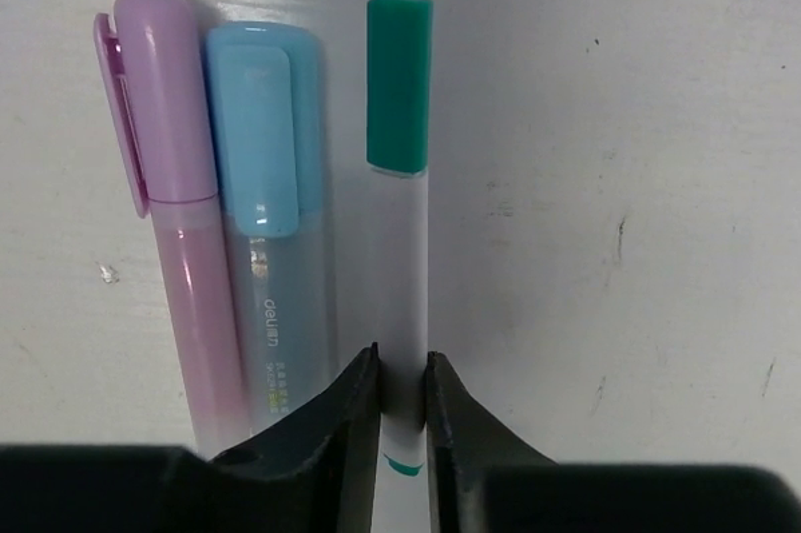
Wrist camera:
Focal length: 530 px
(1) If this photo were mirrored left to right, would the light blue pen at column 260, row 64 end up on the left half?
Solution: no
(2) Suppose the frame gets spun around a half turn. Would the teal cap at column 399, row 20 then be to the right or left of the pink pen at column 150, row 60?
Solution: left
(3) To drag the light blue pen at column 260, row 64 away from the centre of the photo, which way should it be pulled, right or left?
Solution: left
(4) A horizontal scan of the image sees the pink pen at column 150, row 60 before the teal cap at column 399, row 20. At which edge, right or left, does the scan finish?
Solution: right
